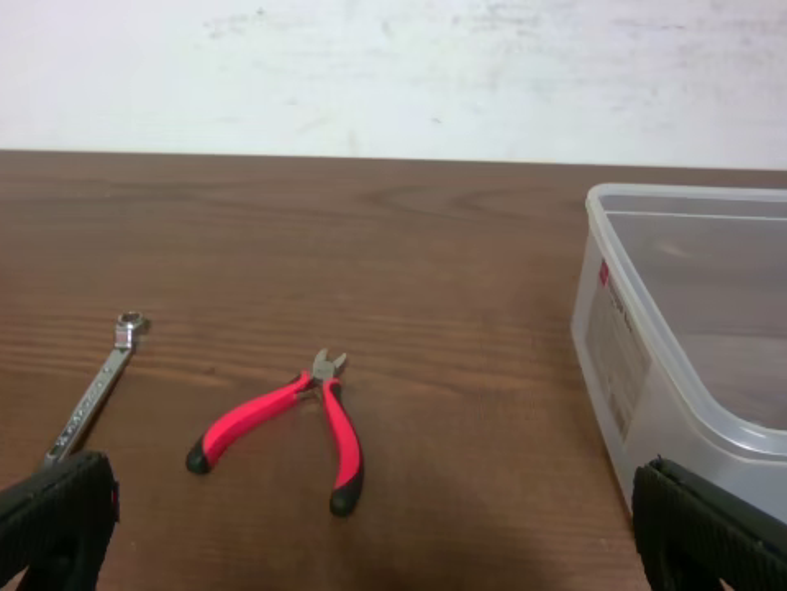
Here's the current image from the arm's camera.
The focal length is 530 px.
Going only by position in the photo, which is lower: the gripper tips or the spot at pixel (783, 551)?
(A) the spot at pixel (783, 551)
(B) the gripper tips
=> (A) the spot at pixel (783, 551)
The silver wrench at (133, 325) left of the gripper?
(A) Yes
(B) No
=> (A) Yes
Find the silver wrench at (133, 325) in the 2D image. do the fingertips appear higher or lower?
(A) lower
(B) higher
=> (A) lower
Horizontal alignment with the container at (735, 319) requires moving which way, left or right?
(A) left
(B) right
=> (B) right
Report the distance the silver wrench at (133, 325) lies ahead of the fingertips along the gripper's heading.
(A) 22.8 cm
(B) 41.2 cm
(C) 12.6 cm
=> (A) 22.8 cm
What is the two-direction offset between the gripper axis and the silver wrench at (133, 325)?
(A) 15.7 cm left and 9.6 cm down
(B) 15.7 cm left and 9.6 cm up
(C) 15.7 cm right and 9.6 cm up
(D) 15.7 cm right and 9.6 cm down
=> (A) 15.7 cm left and 9.6 cm down
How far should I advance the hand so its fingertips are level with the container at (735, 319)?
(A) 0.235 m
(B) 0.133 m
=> (A) 0.235 m
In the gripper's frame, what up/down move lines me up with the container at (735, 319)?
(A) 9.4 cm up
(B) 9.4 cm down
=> (B) 9.4 cm down
